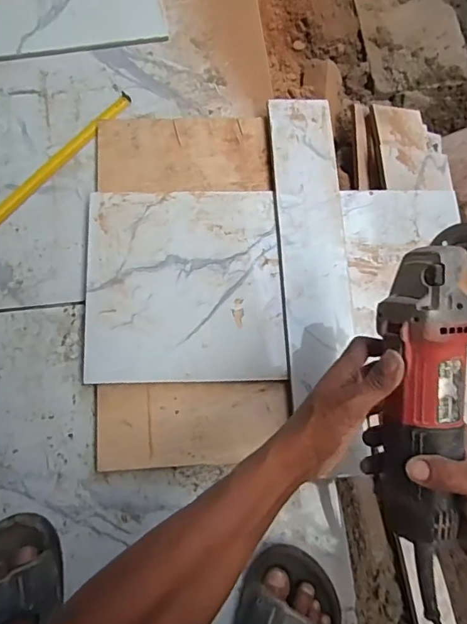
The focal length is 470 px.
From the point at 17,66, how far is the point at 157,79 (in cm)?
20.6

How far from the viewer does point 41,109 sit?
660mm

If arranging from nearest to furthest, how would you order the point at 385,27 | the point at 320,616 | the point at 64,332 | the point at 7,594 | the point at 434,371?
the point at 434,371
the point at 7,594
the point at 320,616
the point at 64,332
the point at 385,27

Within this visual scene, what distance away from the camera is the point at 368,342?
0.435 meters

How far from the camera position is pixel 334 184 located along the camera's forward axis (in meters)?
0.635

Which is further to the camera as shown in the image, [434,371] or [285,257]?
[285,257]

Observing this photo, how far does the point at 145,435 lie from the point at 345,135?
0.572 meters

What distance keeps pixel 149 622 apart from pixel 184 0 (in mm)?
809

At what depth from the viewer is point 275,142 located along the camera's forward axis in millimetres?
641

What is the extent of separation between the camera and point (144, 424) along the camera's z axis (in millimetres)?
564

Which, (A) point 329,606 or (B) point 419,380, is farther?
(A) point 329,606

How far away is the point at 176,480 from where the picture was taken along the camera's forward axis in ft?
1.882

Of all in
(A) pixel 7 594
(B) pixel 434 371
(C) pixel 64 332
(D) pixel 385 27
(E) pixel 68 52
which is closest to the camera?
(B) pixel 434 371

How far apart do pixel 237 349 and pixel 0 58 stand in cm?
55.4

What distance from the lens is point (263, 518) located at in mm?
377

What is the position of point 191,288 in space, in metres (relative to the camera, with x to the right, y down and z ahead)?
(-0.054, -0.030, 0.592)

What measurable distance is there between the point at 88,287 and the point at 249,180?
26.1 cm

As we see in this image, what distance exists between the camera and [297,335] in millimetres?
581

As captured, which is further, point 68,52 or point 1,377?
point 68,52

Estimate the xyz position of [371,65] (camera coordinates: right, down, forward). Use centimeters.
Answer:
(26.7, -47.8, 90.3)

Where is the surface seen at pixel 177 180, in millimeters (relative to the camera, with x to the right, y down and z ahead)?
(-76, -179, 629)

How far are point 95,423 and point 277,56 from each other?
2.228 feet

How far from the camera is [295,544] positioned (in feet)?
1.867
